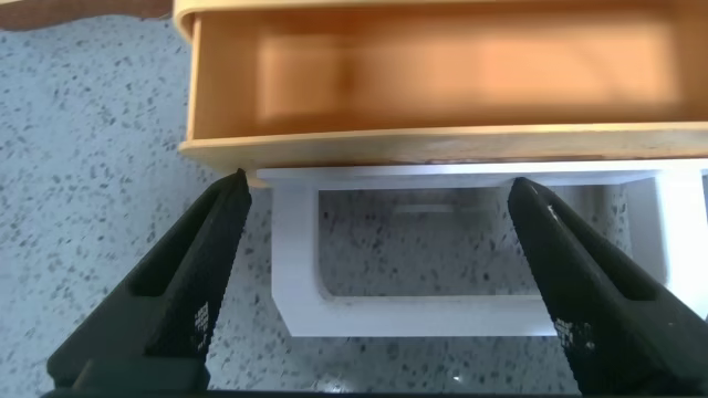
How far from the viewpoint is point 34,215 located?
174 mm

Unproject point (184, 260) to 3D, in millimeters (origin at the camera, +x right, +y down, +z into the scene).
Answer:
(-39, 13, 83)

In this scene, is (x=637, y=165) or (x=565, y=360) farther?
(x=565, y=360)

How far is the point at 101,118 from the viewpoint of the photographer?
0.179 metres

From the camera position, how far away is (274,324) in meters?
0.162

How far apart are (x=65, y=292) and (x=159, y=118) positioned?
0.093 m

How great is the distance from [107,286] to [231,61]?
0.408 feet

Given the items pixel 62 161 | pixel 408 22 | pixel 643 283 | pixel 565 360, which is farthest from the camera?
pixel 62 161

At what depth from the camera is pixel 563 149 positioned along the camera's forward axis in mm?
105

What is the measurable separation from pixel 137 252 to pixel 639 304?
0.613ft

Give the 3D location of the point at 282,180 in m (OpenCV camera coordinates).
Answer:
(-0.024, -0.008, 0.128)

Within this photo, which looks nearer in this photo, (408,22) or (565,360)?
(408,22)

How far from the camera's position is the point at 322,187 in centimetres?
13.9

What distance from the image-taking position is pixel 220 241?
9.9 centimetres

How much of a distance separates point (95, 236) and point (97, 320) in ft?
0.409

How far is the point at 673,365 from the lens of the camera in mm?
61

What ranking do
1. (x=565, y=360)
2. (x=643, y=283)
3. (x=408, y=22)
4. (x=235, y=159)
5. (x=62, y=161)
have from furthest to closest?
1. (x=62, y=161)
2. (x=565, y=360)
3. (x=408, y=22)
4. (x=235, y=159)
5. (x=643, y=283)

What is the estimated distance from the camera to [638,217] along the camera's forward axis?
0.435 feet

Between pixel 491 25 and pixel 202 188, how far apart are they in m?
0.142

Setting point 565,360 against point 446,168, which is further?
point 565,360

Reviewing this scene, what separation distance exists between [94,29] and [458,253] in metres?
0.216

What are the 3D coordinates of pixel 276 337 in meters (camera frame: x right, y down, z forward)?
(-0.034, 0.060, 0.161)

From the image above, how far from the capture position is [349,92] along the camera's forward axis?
126mm
